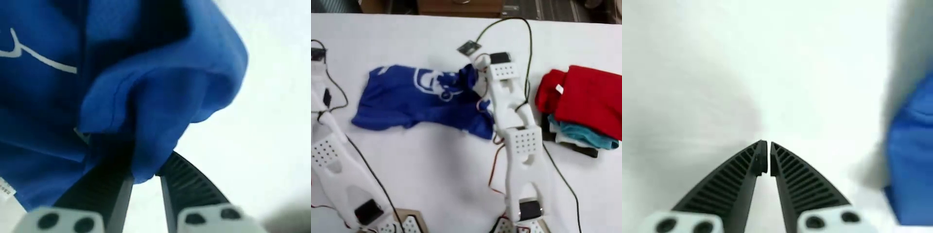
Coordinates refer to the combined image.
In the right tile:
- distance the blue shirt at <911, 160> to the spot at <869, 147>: 0.03 m
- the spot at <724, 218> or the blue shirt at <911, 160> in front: The spot at <724, 218>
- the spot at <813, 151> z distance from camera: 0.14 m
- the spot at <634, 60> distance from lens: 0.14 m
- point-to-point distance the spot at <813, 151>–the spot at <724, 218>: 0.08 m
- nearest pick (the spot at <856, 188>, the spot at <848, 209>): The spot at <848, 209>
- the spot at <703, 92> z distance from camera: 0.14 m
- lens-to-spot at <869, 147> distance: 0.14 m
